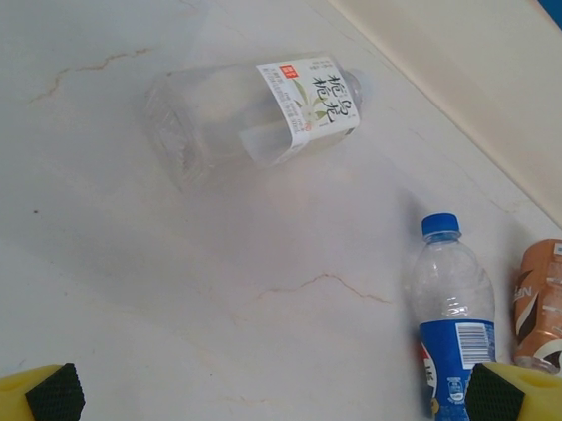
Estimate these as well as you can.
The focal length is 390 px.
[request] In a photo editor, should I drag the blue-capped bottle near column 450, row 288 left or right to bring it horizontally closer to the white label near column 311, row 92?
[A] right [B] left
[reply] B
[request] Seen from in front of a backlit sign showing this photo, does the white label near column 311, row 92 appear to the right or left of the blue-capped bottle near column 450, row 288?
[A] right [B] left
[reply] B
